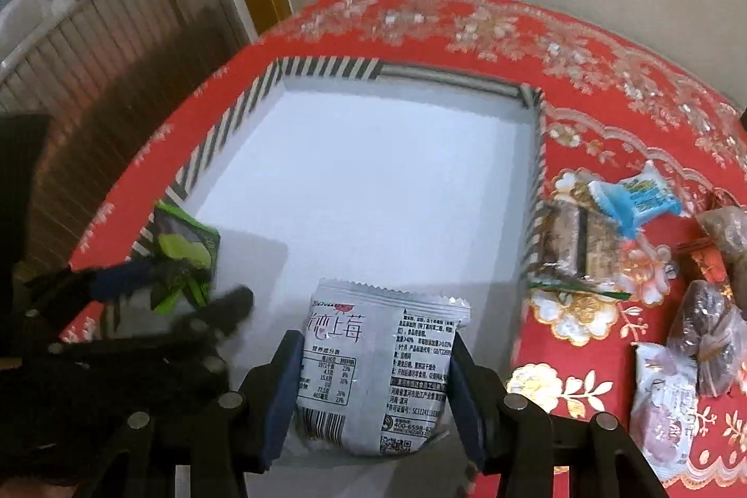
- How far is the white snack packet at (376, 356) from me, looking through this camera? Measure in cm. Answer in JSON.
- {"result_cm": 10.1}
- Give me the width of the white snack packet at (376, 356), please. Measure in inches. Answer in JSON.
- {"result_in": 1.9}
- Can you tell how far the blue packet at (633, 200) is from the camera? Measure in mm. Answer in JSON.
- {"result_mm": 159}
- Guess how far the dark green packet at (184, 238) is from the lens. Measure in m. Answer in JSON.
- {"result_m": 0.163}
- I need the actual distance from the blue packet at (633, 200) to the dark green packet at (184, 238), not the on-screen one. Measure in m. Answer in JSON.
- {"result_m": 0.282}
